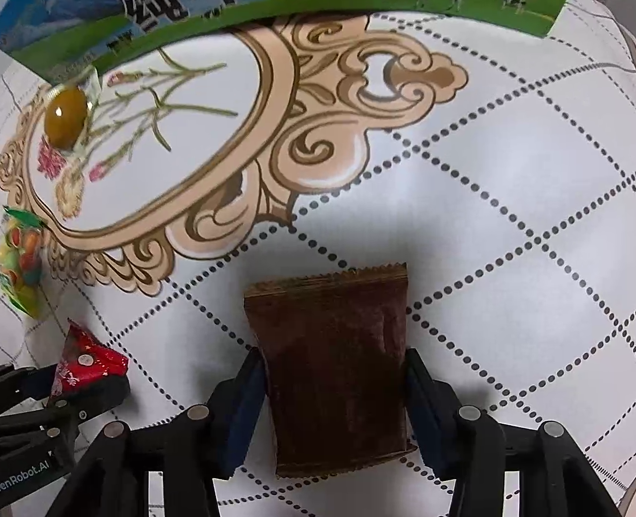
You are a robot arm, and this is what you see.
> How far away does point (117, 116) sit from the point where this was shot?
Along the camera's viewing axis, point (117, 116) is 13 cm out.
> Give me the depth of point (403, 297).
The camera sees point (403, 297) at a depth of 10 cm.
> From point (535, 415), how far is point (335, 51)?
Point (535, 415) and point (335, 51) sit about 18 cm from each other.
